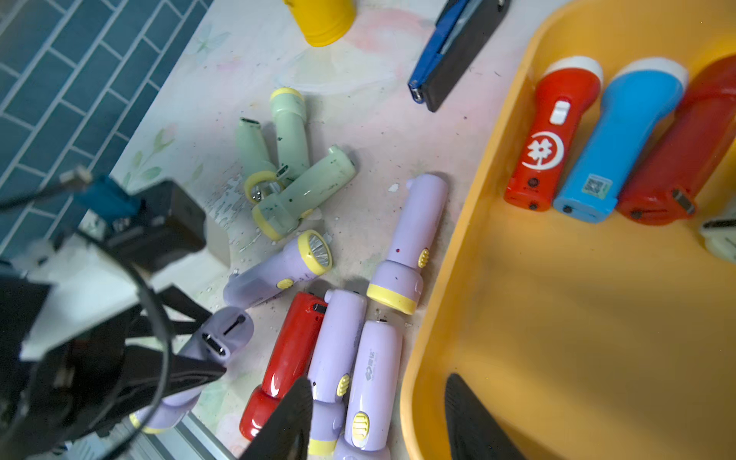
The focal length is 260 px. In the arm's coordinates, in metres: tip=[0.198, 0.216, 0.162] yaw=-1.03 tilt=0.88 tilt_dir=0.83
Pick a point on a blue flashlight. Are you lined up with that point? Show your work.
Blue flashlight: at (645, 91)
Spot straight below the gripper: (412, 368)
Error right in the picture ≈ 0.181 m
Error up in the picture ≈ 0.183 m
Picture right, in the arm's axes = (cos(yaw), sin(yaw)) = (cos(-1.03), sin(-1.03)) = (0.515, -0.857)
Picture up, in the arm's axes = (-sin(yaw), cos(yaw)) = (0.857, 0.515)
Move = error right × picture right + error up × picture up = 0.181 × (0.515, -0.857) + 0.183 × (0.857, 0.515) = (0.250, -0.061) m
New position = tip + move = (0.198, 0.216) + (0.250, -0.061) = (0.448, 0.155) m
Distance to move = √(0.250² + (-0.061)²) = 0.257 m
Lined up (within 0.02 m)? 0.257 ≥ 0.02, so no
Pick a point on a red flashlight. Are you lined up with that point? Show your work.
Red flashlight: at (571, 83)
Spot straight below the gripper: (412, 368)
Error right in the picture ≈ 0.138 m
Error up in the picture ≈ 0.204 m
Picture right, in the arm's axes = (cos(yaw), sin(yaw)) = (cos(-1.03), sin(-1.03)) = (0.515, -0.857)
Picture up, in the arm's axes = (-sin(yaw), cos(yaw)) = (0.857, 0.515)
Move = error right × picture right + error up × picture up = 0.138 × (0.515, -0.857) + 0.204 × (0.857, 0.515) = (0.246, -0.013) m
New position = tip + move = (0.198, 0.216) + (0.246, -0.013) = (0.444, 0.203) m
Distance to move = √(0.246² + (-0.013)²) = 0.246 m
Lined up (within 0.02 m)? 0.246 ≥ 0.02, so no
